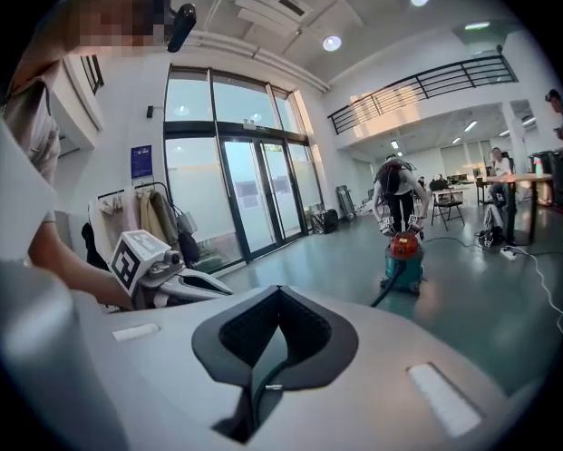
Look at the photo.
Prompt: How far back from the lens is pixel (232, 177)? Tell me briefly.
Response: Measured from the camera, pixel (232, 177) is 2343 mm away.

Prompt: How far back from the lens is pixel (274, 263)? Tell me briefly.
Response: Measured from the camera, pixel (274, 263) is 2240 mm away.

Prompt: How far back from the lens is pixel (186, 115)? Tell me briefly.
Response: Measured from the camera, pixel (186, 115) is 1725 mm away.

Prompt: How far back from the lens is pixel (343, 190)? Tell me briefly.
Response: Measured from the camera, pixel (343, 190) is 3889 mm away.

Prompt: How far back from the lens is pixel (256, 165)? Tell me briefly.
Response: Measured from the camera, pixel (256, 165) is 2627 mm away.

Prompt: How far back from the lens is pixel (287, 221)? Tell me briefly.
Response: Measured from the camera, pixel (287, 221) is 3124 mm away.

